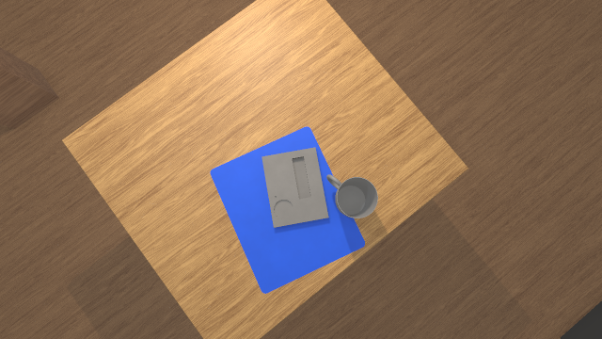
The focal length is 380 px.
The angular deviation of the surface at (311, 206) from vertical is 90°.
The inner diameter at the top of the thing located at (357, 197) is 9.4 centimeters.
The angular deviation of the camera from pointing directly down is 8°.
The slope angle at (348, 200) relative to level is 0°.
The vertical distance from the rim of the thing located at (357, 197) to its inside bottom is 11.6 centimeters.
